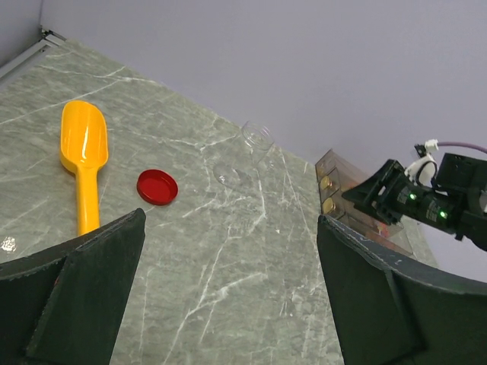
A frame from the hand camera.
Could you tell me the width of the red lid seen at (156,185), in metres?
0.066 m
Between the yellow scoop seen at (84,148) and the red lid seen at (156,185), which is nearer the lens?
The yellow scoop
